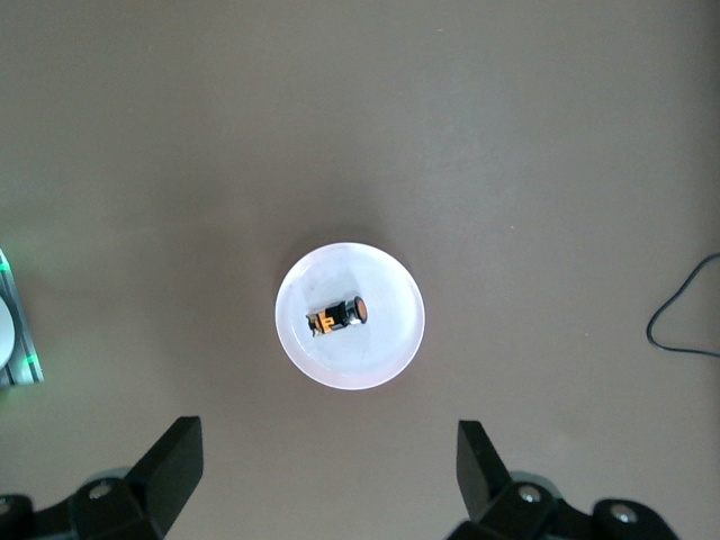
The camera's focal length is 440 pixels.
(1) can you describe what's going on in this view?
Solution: a round white plate sits on a plain greyish surface with a small orange and black object on it. two dark gripper fingers reach in from the bottom, a black cable curls in at the right, and part of a device with green lights shows at the left edge.
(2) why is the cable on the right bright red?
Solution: it isn't, it's black
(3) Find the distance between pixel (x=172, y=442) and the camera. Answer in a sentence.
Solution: I'd say 12.8 centimetres.
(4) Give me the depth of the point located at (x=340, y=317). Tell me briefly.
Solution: About 51.3 centimetres.
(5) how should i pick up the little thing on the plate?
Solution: close the fingers gently around its sides and lift straight up so the plate doesn't get dragged.
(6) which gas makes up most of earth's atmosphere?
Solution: nitrogen
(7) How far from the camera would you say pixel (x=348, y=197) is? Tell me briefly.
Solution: 53.1 centimetres from the camera.
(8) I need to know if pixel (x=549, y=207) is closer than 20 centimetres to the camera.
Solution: No
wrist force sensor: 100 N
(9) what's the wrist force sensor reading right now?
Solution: the wrist force sensor reads 100 N.
